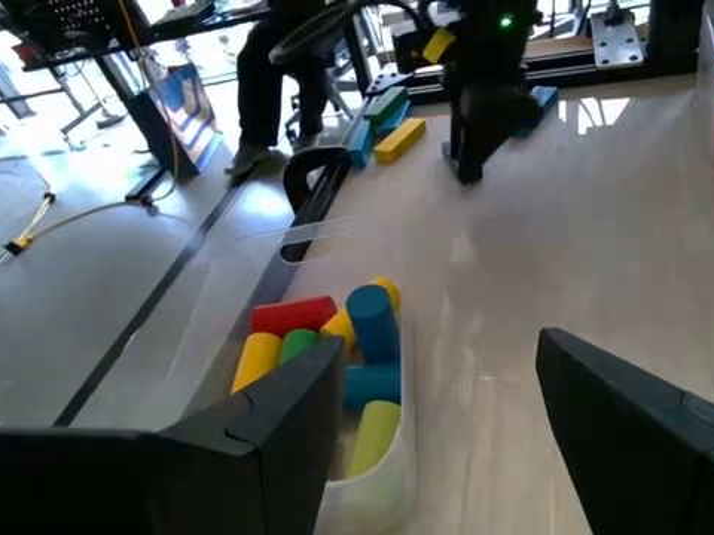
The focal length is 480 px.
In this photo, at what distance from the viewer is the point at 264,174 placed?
257.6cm

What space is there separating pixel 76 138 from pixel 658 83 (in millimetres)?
4060

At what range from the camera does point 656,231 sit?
1.203 feet

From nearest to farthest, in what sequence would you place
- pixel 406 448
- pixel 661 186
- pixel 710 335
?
1. pixel 406 448
2. pixel 710 335
3. pixel 661 186

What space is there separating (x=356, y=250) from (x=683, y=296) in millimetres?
264

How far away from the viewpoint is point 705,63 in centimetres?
43.1

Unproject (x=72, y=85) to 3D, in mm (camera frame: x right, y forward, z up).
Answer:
(-2097, 3653, 1344)

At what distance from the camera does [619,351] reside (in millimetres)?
301

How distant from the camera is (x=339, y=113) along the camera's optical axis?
2328 mm

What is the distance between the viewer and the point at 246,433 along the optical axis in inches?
2.37

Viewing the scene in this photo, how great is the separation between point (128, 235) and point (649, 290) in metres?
2.547

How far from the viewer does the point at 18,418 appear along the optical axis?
171.2cm

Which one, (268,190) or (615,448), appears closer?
(615,448)

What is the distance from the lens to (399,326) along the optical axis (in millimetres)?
315

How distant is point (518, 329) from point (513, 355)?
23mm

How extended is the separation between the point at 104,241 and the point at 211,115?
3.492 ft

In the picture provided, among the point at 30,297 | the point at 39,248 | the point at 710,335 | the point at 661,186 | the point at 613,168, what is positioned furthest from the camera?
the point at 39,248

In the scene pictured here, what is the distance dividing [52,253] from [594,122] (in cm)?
273.5

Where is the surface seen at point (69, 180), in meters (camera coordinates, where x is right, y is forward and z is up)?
(-1.872, 3.226, 0.566)

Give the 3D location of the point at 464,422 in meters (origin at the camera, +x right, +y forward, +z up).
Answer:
(0.068, 0.297, -0.097)

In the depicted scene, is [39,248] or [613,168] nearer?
[613,168]

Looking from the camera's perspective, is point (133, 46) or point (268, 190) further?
point (268, 190)

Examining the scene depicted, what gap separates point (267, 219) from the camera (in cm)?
224.1
